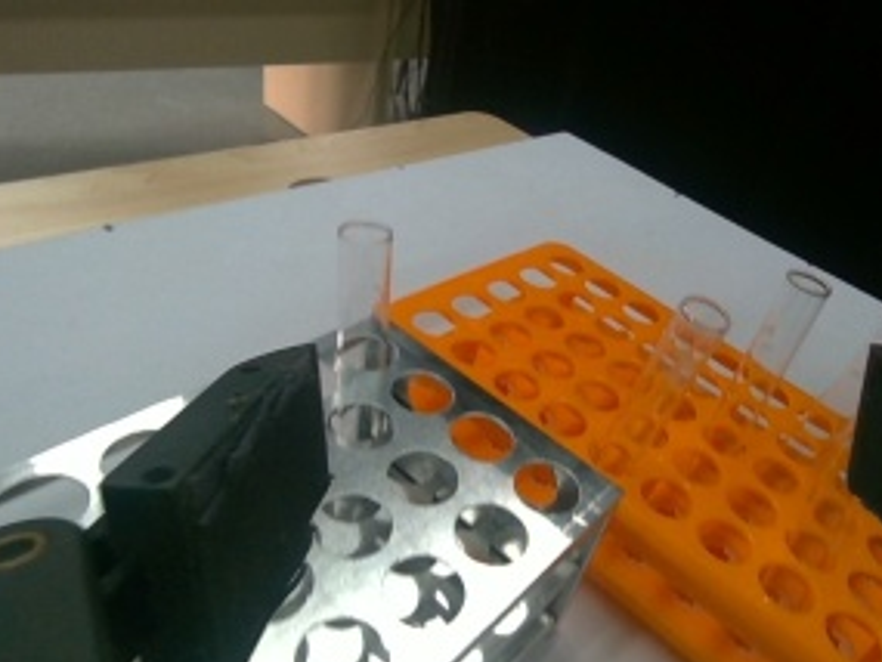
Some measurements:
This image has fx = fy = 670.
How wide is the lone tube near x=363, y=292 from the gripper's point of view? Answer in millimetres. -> Roughly 14 mm
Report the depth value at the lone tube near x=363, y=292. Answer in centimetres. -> Roughly 19.1 cm
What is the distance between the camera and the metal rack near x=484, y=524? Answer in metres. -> Roughly 0.170 m
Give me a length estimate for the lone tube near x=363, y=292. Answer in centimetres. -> Roughly 4.5 cm
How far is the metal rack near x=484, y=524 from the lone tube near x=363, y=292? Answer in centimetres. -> Roughly 7.4 cm
